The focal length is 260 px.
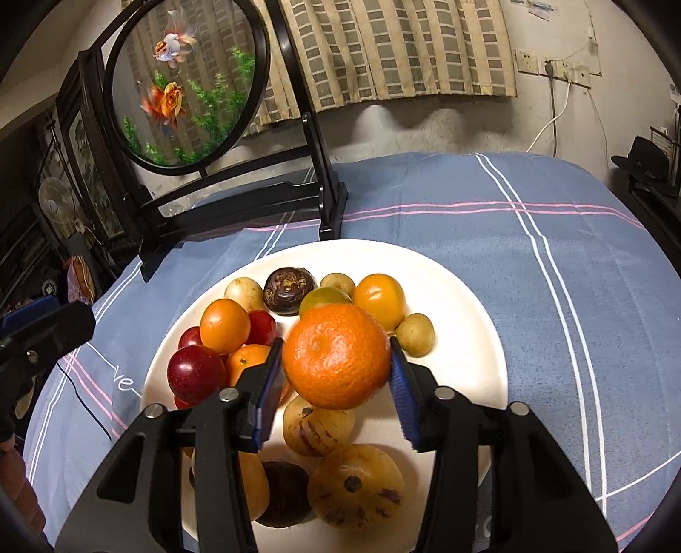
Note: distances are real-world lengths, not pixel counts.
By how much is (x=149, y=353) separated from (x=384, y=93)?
83.8 cm

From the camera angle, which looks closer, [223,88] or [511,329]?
[511,329]

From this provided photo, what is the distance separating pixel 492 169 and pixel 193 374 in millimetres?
410

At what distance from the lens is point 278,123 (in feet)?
2.591

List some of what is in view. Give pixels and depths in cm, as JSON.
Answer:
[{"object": "round white ceramic plate", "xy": [464, 306], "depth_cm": 15.2}]

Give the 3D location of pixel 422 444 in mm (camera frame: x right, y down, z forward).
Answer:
(25, 49, 63)

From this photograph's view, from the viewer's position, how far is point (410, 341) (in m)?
0.154

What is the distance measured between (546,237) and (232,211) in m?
0.393

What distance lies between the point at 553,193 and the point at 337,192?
29.0cm

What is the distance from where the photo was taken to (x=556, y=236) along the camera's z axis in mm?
186

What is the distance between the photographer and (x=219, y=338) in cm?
15.3

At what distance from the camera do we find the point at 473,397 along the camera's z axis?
11.6 centimetres

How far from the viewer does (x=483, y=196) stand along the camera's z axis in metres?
0.264

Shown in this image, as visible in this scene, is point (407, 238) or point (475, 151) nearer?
point (407, 238)

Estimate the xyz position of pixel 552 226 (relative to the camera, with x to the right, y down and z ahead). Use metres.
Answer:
(0.219, -0.052, 0.196)

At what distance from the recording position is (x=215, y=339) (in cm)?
15.3

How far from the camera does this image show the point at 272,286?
0.216 metres
